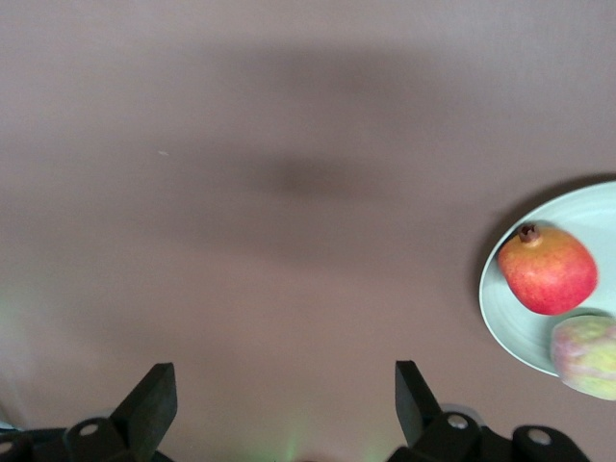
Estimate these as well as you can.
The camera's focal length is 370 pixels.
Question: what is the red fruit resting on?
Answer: a pale green plate

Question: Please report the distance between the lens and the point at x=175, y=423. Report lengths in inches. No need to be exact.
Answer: 27 inches

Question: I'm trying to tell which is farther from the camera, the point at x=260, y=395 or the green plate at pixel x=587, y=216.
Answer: the point at x=260, y=395

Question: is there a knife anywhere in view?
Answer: no, there's no knife in view.

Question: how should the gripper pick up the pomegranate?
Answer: grip it gently around its widest part so the skin doesn't get bruised or slip.

